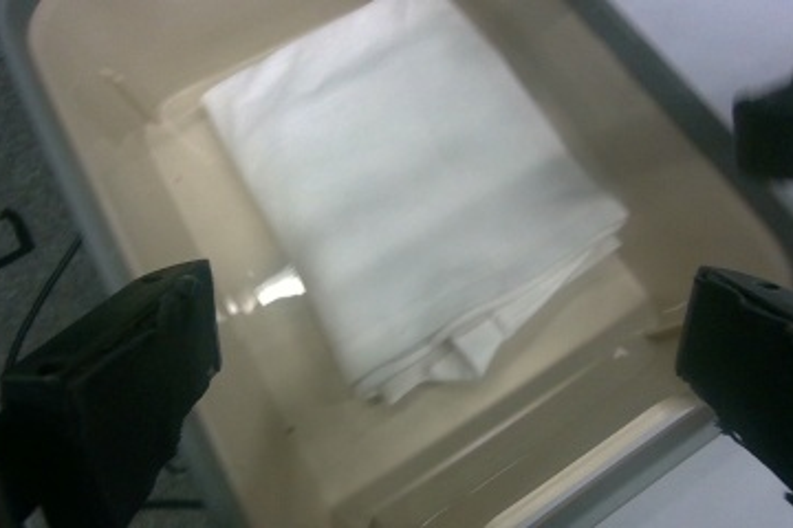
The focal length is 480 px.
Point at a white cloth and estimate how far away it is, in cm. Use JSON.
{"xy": [439, 214], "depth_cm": 20.8}
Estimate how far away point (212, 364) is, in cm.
8.4
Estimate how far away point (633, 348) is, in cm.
22.1
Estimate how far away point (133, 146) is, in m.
0.230
